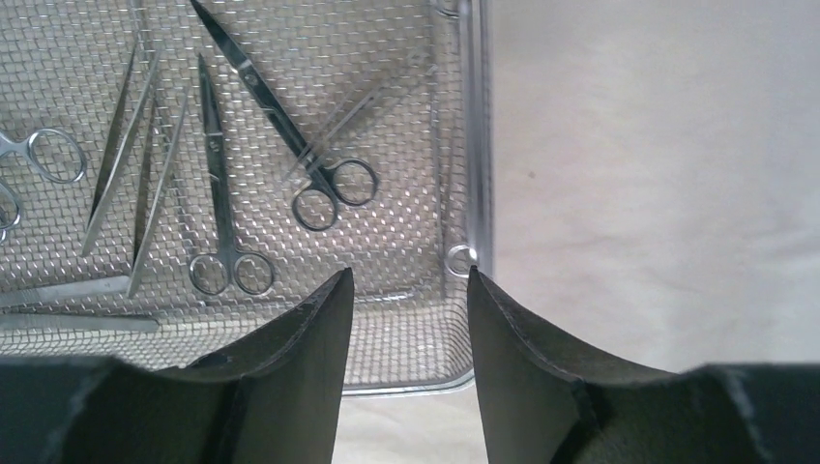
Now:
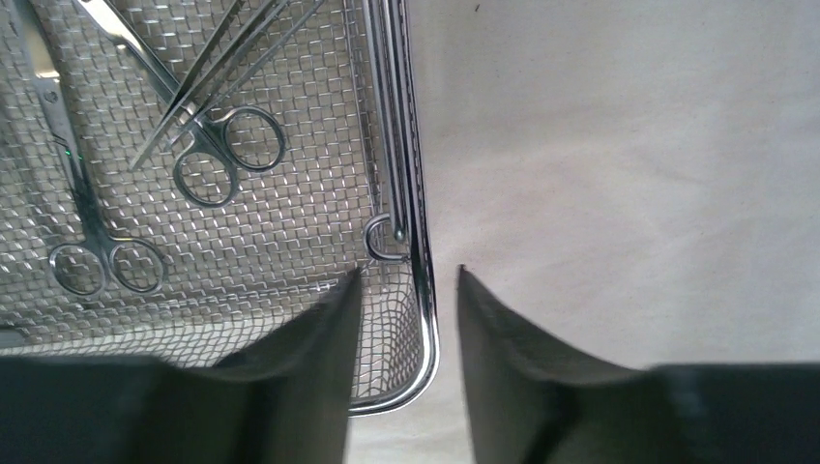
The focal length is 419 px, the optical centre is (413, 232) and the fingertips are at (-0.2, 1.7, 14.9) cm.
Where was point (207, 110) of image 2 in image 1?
[322, 159]
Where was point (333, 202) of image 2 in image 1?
[408, 231]
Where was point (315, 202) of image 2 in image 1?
[395, 231]
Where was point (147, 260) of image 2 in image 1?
[260, 269]
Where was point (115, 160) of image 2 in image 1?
[249, 193]
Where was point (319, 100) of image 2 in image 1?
[405, 155]
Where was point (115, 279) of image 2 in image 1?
[234, 283]
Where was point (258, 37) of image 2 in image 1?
[365, 110]
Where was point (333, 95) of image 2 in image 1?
[416, 152]
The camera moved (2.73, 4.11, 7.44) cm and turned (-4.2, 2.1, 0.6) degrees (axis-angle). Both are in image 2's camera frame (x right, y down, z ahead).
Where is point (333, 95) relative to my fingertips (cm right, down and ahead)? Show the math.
Same point in image 1: (416, 152)
Lens distortion: small
Corrected for the turn = (416, 152) rotated by (4.2, -2.1, -0.6) degrees = (400, 120)
Parallax in x = 400 - 333 = 67 px
Pixels from centre = 400 - 413 = -13 px
Depth = (focal length * move right - pixels from centre * move ahead) / parallax = (419 * 2.73 - (-13) * 7.44) / 67 = (1143.87 - (-96.72)) / 67 = 1240.59 / 67 = 18.5 cm
Right of the camera = (x - centre x) * depth / focal length = (333 - 413) * 18.5 / 419 = -3.5 cm
Down from the camera = (y - centre y) * depth / focal length = (95 - 232) * 18.5 / 419 = -6.0 cm
Offset = (right, down, depth) - fingertips = (-3.5, -6.0, 18.5) - (-0.2, 1.7, 14.9) = (-3.3, -7.7, 3.6) cm
Would the fingertips close on that exact spot? no
